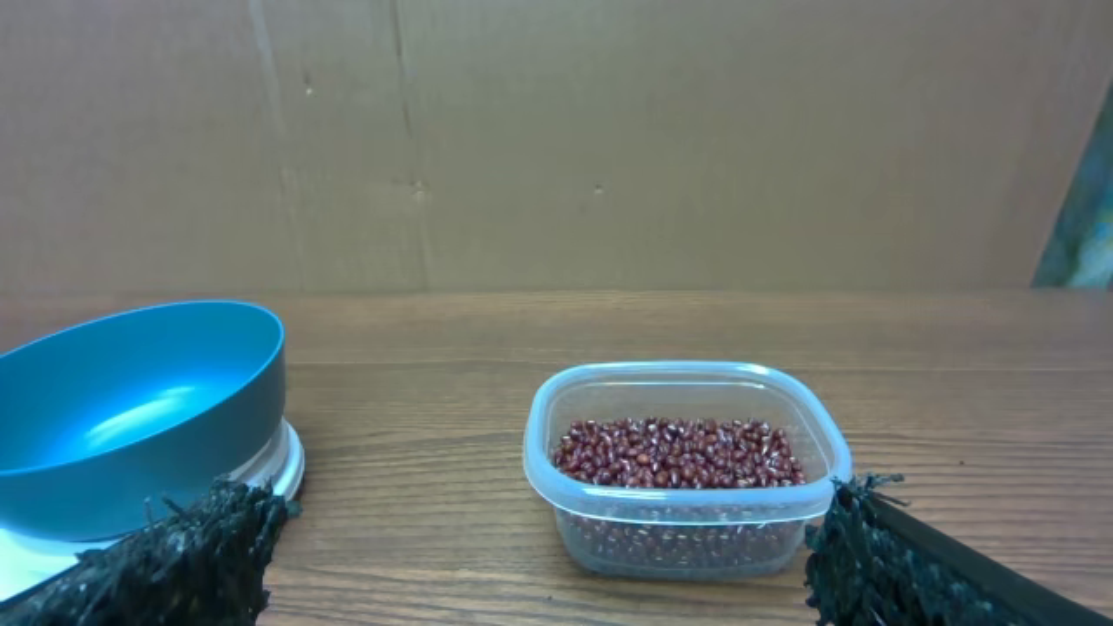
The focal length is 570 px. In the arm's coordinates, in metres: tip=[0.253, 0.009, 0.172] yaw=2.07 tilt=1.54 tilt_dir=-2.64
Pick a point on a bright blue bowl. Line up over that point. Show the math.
Bright blue bowl: pixel (145, 393)
Spot straight below the gripper: below the picture
Error right in the picture ≈ -0.278 m
Error up in the picture ≈ 0.240 m
Picture right, in the arm's axes = (cos(yaw), sin(yaw)) = (cos(2.07), sin(2.07)) = (-0.479, 0.878)
Picture up, in the arm's axes = (-sin(yaw), cos(yaw)) = (-0.878, -0.479)
Move = error right × picture right + error up × picture up = -0.278 × (-0.479, 0.878) + 0.240 × (-0.878, -0.479) = (-0.078, -0.359) m
New position = tip + move = (0.253, 0.009) + (-0.078, -0.359) = (0.175, -0.350) m
Distance to move = √((-0.078)² + (-0.359)²) = 0.367 m
Lined up before moving (within 0.02 m)? 0.367 ≥ 0.02, so no
